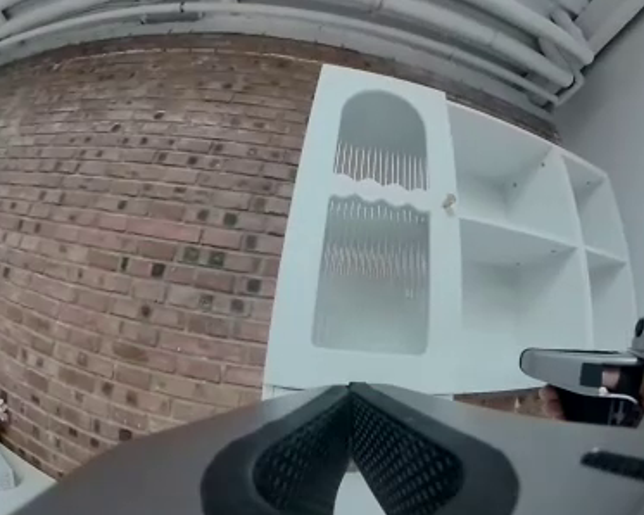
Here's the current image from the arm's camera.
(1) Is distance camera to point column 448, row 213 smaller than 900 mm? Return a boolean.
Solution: True
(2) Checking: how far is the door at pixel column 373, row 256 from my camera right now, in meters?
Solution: 0.406 m
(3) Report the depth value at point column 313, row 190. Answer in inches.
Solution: 16.4 in
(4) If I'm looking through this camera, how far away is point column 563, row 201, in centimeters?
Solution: 51.8 cm
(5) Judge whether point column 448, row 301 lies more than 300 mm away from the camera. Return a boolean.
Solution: True
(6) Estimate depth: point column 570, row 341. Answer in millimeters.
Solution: 455 mm
